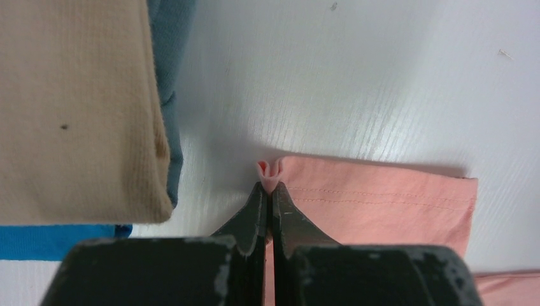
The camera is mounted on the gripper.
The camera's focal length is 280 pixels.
Q: camera distance: the grey-blue shirt at x=170, y=76 less than point x=421, y=210? Yes or no?
A: Yes.
Q: Tell me the distance between the grey-blue shirt at x=170, y=76 and the bright blue shirt at x=51, y=241. Answer in centimeters. Roughly is fine. Reply in plain English.
A: Estimated: 8 cm.
Q: What's the range from the camera to the bright blue shirt at x=51, y=241, in centimeters? Roughly is fine. Reply in plain English.
A: Somewhere near 11 cm.
Q: Who's closer to the camera, point x=20, y=252 or point x=435, y=233? Reply in plain English.
A: It's point x=20, y=252.
Q: Tell me if point x=454, y=243 is beyond 8 cm from the camera. Yes or no?
A: Yes.
Q: Please tell me the depth of point x=112, y=252 as seen from the camera. Answer in centimeters. Roughly is fine. Reply in plain English.
A: The camera is 3 cm from point x=112, y=252.
Q: Of the two, point x=451, y=52 and point x=480, y=224, which one is farther back? Reply in plain English.
A: Looks like point x=480, y=224.
